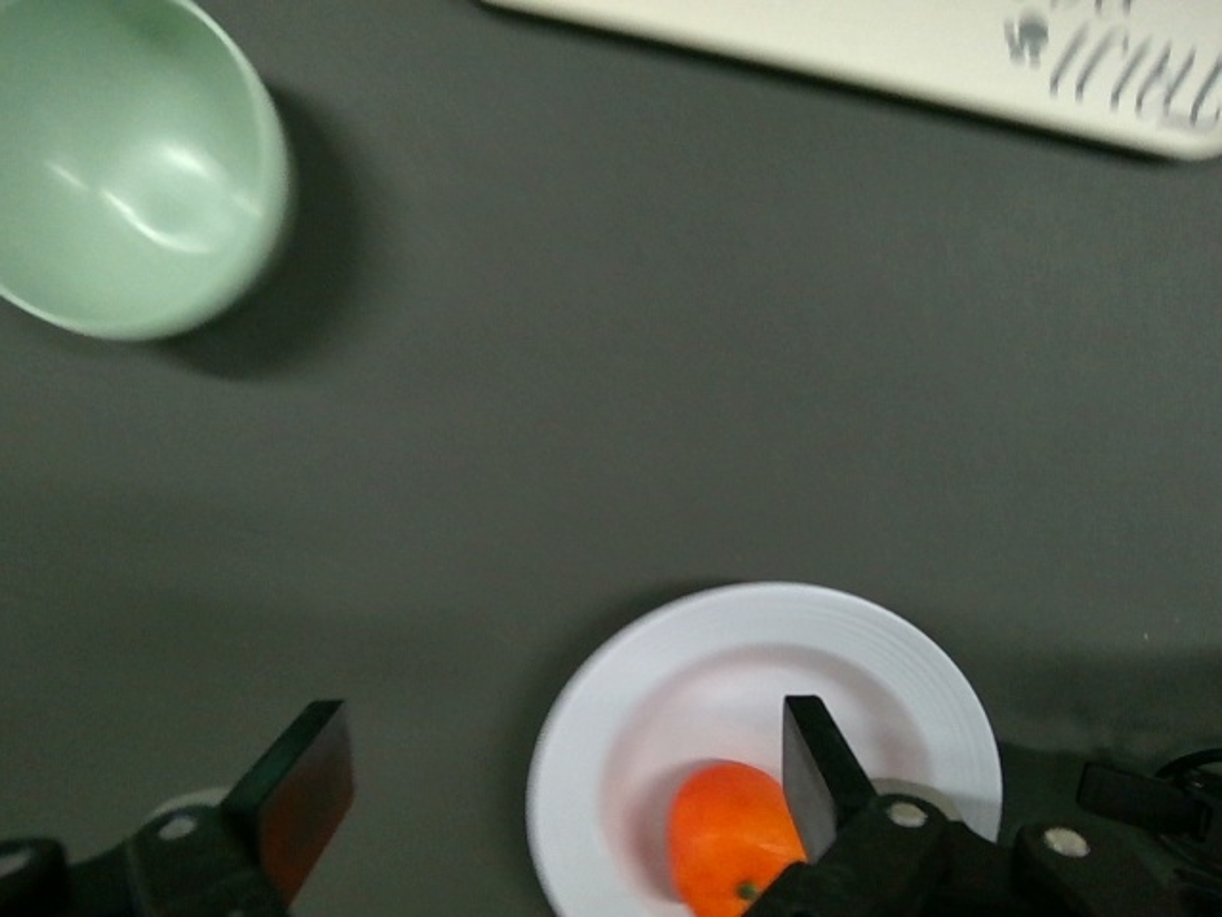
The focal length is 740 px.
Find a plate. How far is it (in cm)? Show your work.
Position in the image: (684, 688)
Edge pixels: (528, 795), (969, 685)
Size in the image = sqrt((969 - 528)^2 + (795 - 685)^2) = 455 px
Actual size: about 20.9 cm
Depth = focal length * actual size / size in the image = 740 * 20.9 / 455 = 34.0 cm
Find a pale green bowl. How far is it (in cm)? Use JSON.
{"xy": [146, 180], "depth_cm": 32.4}
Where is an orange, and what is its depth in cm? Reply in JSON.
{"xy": [732, 835], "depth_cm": 31.0}
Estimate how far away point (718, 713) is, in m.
0.36
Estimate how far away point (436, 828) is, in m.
0.38
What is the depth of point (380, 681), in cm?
36.5
